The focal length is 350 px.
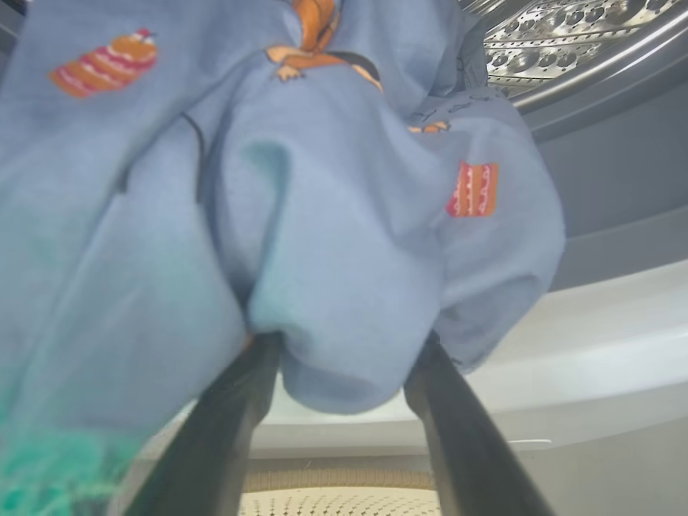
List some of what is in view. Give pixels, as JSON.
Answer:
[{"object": "drum", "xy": [570, 36]}]

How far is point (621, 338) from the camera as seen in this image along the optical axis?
14.8cm

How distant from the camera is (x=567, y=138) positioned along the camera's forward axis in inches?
4.78

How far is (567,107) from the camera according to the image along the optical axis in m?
0.131

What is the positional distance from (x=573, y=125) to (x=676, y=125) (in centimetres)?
3.0

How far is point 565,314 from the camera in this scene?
0.136m

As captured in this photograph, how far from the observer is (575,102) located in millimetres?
130

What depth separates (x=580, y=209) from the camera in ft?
0.333

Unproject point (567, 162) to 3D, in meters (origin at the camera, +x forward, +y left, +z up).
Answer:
(0.115, -0.075, 0.032)

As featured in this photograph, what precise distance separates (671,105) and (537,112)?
44mm

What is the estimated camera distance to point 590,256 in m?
0.106

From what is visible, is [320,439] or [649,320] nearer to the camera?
[649,320]

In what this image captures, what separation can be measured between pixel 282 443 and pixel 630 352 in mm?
212

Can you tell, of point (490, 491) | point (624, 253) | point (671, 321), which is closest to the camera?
point (490, 491)

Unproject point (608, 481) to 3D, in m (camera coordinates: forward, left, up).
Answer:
(0.376, -0.309, -0.260)

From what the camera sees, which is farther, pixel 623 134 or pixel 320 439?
pixel 320 439

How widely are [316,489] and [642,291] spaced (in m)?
0.219

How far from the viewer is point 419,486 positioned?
0.758ft
